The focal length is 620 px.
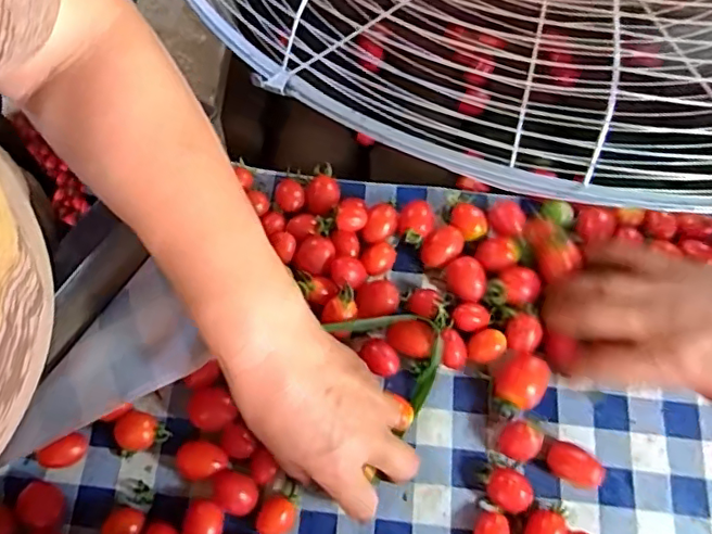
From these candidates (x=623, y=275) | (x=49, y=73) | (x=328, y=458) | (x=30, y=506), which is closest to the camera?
(x=49, y=73)

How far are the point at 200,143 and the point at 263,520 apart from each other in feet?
0.786

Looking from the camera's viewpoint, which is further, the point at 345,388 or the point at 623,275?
the point at 623,275

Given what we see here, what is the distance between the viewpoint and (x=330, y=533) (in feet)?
1.352

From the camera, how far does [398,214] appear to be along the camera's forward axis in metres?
0.474

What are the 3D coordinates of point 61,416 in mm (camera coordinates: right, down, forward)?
(-180, 91, 368)

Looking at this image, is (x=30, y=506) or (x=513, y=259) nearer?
(x=30, y=506)

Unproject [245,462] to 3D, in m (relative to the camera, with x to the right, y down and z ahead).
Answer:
(-0.075, 0.131, 0.417)

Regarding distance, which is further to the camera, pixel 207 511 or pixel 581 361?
pixel 581 361

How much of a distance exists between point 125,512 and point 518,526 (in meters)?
0.253

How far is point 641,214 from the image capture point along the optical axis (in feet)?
1.578

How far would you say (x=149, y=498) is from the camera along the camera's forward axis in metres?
0.405

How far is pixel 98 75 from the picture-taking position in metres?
0.281

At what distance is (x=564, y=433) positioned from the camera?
0.449 metres

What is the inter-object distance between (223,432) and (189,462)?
2.8 centimetres

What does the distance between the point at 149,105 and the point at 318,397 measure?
17.9cm

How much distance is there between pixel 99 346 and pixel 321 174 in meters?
0.208

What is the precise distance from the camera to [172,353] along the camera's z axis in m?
0.384

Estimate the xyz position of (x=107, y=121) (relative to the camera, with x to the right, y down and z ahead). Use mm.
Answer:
(-122, -72, 289)

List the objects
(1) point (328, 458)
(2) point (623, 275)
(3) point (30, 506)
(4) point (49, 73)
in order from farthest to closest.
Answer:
(2) point (623, 275) > (3) point (30, 506) > (1) point (328, 458) > (4) point (49, 73)

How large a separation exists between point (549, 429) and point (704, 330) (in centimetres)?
11.8

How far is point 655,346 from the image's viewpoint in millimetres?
411

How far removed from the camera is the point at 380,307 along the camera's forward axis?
438mm
